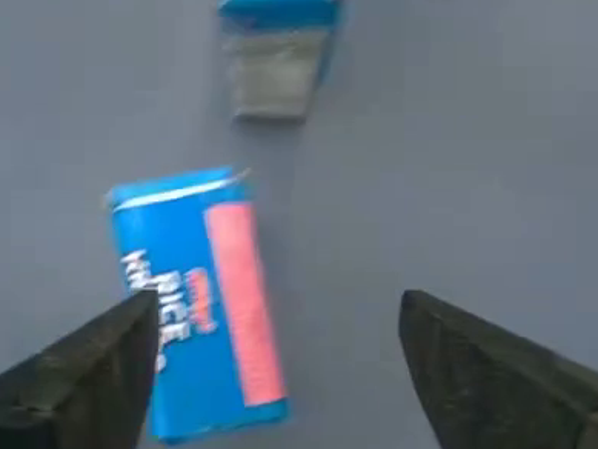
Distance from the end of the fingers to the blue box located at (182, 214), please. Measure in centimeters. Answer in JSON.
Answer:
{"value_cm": 4.6}
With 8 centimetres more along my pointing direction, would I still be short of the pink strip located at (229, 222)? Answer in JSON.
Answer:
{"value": false}
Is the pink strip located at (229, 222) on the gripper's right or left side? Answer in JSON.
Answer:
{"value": "left"}
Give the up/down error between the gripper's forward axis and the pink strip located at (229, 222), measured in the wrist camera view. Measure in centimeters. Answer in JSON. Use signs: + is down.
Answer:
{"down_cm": -0.8}
